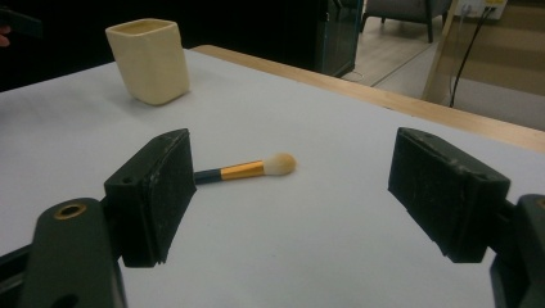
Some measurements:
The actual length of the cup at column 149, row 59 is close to 14.3 cm.
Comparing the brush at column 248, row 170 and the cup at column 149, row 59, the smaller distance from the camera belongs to the brush.
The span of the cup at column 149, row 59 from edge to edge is 10.2 cm.
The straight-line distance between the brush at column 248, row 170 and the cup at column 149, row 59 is 23.3 cm.
